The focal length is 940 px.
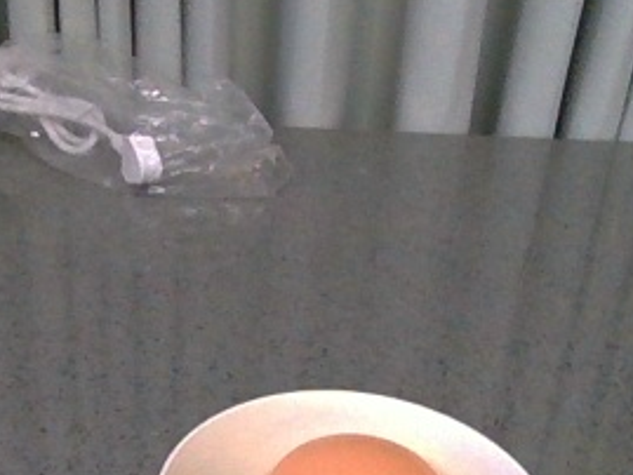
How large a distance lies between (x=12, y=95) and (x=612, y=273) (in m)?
0.425

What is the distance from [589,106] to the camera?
74.8 cm

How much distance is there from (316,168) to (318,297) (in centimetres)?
18.8

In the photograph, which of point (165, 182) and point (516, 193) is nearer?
point (165, 182)

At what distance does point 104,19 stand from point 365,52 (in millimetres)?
198

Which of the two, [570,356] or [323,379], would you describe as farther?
[570,356]

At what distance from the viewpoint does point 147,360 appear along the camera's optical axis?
422 mm

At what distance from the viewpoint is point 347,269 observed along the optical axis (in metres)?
0.524

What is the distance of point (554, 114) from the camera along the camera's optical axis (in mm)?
752

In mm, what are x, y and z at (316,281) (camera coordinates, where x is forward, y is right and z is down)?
(510, -1, 24)

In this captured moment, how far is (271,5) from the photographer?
719mm

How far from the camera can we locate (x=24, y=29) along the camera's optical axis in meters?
0.689

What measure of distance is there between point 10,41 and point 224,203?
0.237m

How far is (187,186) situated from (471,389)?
0.829 feet

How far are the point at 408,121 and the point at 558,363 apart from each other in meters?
0.335

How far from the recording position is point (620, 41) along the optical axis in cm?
72.3

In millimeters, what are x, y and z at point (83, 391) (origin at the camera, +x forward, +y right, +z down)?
(396, -101, 67)

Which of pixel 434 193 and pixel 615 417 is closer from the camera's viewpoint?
pixel 615 417

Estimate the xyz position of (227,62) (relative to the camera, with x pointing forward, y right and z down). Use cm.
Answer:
(70.9, -6.8, -13.0)

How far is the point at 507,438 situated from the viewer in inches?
15.52

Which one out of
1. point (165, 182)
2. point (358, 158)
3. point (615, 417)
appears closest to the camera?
point (615, 417)

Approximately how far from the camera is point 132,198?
1.948 ft

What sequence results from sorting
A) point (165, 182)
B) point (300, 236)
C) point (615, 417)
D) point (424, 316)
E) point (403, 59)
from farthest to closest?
point (403, 59)
point (165, 182)
point (300, 236)
point (424, 316)
point (615, 417)
